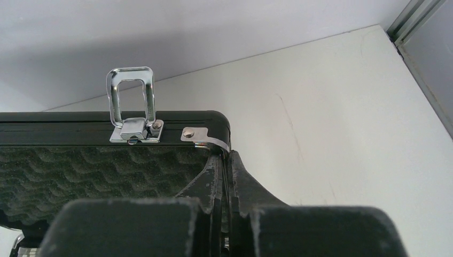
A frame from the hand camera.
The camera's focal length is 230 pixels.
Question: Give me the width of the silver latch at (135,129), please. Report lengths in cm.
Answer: 2.5 cm.

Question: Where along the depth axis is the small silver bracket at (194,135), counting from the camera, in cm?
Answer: 13.4 cm.

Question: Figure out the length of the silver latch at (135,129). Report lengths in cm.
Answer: 4.2 cm.

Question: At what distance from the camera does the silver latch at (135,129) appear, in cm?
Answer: 13.2 cm.

